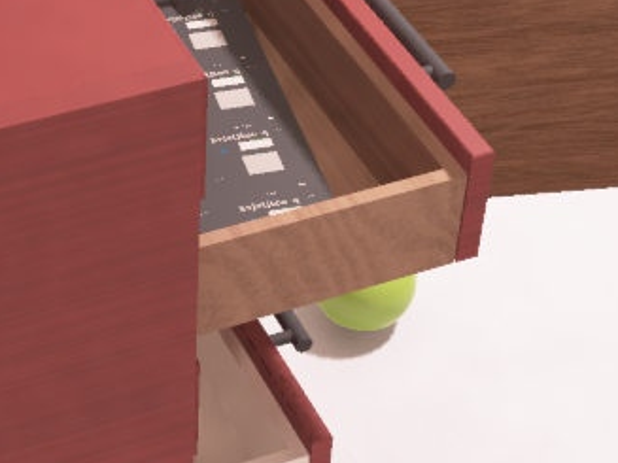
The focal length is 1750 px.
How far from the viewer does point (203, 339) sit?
1.007 m

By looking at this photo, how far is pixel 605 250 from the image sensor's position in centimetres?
128.2

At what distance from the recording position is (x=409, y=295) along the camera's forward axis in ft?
3.866

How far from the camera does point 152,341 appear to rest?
77.0 cm

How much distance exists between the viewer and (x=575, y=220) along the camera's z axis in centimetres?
130.4

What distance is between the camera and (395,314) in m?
1.178

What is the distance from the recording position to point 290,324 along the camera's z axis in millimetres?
1009

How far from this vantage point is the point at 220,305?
31.88 inches
